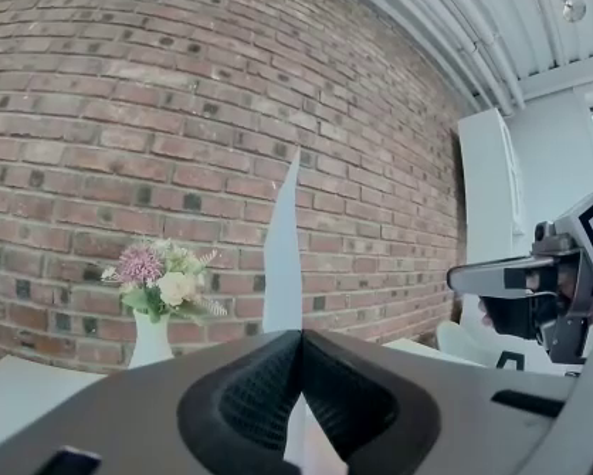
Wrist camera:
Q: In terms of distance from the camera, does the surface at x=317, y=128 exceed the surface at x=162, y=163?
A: Yep.
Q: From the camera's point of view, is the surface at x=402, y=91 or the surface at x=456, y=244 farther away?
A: The surface at x=456, y=244.
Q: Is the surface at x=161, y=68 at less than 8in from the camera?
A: Nope.
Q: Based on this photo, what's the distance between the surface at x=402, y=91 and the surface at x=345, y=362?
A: 49in.
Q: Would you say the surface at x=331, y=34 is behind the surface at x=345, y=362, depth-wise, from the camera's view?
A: Yep.
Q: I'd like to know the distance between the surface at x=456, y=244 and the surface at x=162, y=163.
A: 57in.
